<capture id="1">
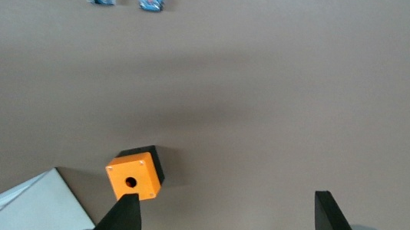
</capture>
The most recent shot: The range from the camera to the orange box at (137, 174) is 53.0 cm.
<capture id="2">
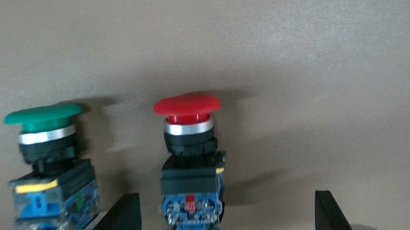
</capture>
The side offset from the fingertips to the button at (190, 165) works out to 2.3 cm to the left.
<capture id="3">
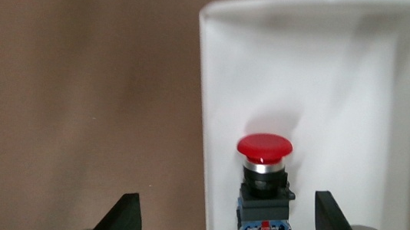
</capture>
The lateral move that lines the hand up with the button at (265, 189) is 2.5 cm to the right.
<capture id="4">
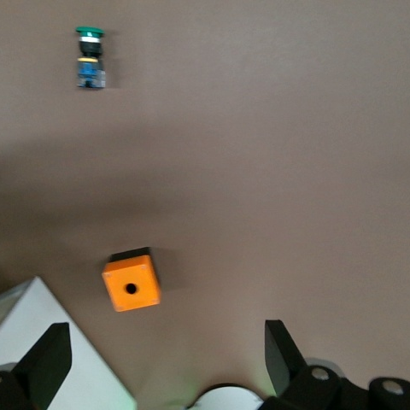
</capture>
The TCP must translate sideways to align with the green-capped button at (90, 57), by 12.4 cm to the left.
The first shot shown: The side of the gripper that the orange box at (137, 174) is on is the left.
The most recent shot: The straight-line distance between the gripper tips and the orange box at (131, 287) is 40.6 cm.
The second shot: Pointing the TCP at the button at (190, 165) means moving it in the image up.
